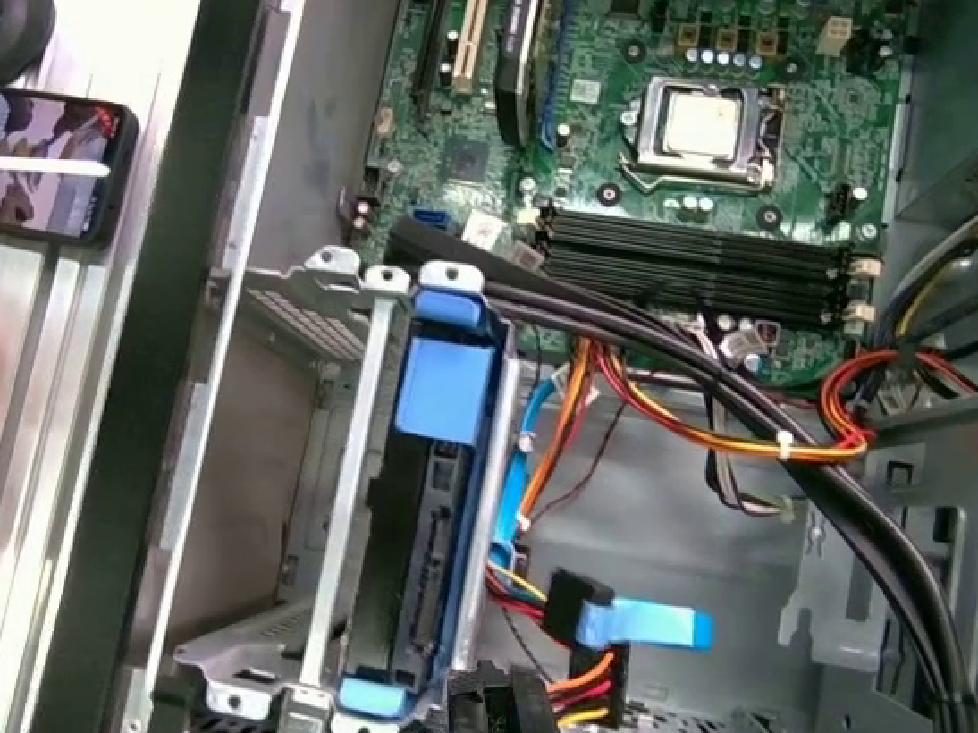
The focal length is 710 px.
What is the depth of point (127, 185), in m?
0.383
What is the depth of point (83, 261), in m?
0.384
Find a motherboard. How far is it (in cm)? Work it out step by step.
Pixel: (671, 149)
Edges: (374, 119), (887, 194)
Size in the image = √((887 − 374)² + (194 − 119)²) = 518 px
True size ≈ 24.7 cm
Distance from the camera = focal length × true size / size in the image = 710 × 24.7 / 518 = 33.9 cm
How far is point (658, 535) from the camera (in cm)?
33.3
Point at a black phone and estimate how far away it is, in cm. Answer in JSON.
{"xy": [15, 161], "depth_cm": 37.9}
